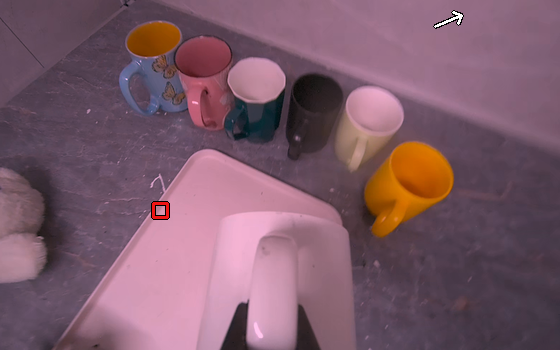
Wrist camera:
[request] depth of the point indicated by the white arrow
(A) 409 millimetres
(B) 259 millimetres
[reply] (A)
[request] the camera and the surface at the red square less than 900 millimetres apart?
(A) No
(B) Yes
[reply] (B)
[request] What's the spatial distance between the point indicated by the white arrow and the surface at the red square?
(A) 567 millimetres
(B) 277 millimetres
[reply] (A)
